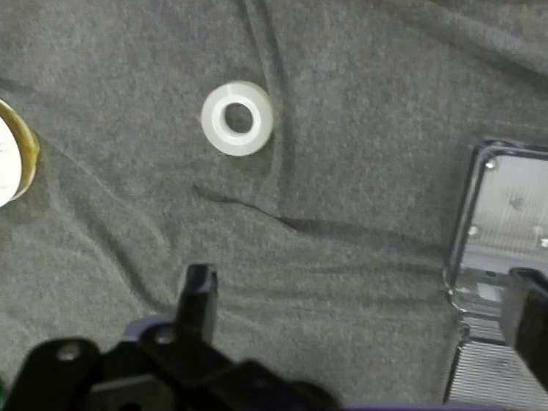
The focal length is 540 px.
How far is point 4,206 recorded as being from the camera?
484mm

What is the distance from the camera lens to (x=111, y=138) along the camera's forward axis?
443 millimetres

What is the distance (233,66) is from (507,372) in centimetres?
33.9

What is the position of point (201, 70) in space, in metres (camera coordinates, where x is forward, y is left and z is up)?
(0.413, 0.055, 0.102)

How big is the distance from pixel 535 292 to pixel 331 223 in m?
0.294

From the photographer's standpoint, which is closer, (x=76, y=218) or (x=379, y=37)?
(x=379, y=37)

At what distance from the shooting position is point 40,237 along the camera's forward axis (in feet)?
1.604

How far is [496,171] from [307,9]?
0.174 meters

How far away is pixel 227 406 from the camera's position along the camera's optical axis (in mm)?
86

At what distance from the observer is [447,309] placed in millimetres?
446

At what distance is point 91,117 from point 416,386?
1.189 ft

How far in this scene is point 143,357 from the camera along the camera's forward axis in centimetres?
10.9

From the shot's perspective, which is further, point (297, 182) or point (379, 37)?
point (297, 182)

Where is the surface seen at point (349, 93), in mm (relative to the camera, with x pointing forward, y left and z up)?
(400, -55, 82)

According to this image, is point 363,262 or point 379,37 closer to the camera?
point 379,37

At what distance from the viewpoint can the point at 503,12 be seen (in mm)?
367

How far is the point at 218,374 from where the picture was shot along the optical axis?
9.4 centimetres

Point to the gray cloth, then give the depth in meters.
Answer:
[124, 49], 0.417 meters
